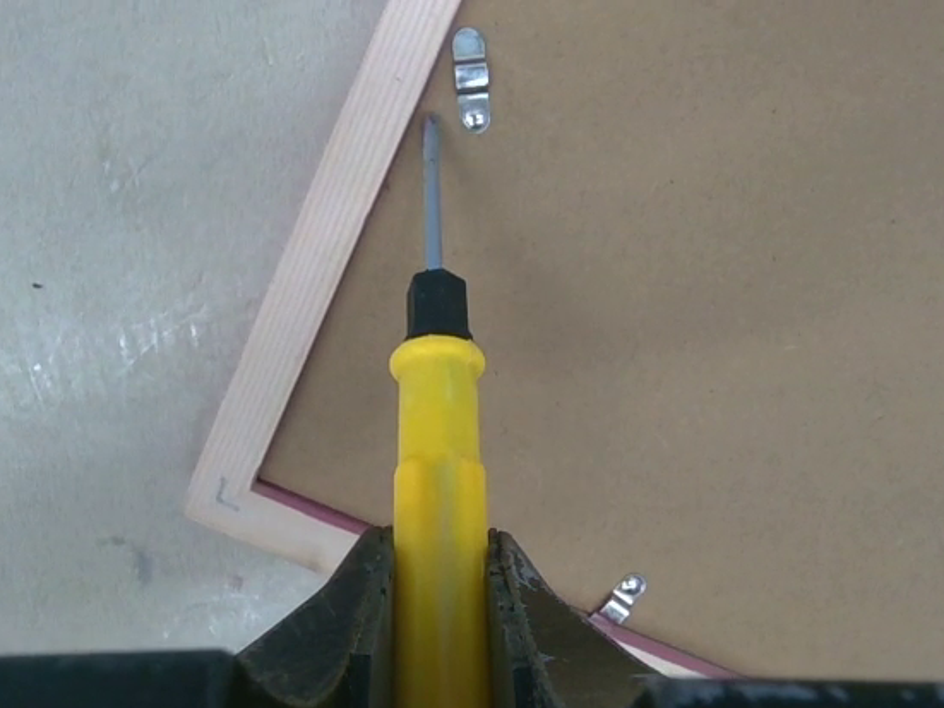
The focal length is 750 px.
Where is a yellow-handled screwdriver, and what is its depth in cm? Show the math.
Pixel: (439, 429)
Opposite edges: (400, 458), (479, 458)
Size in the image = 479 - 400 = 79 px
Physical size ~ 1.4 cm
Depth = focal length * physical size / size in the image = 750 * 1.4 / 79 = 13.3 cm
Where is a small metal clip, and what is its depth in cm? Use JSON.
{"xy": [470, 78], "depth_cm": 18.7}
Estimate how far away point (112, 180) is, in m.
0.194
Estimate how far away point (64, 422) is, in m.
0.210
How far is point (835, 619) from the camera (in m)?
0.231
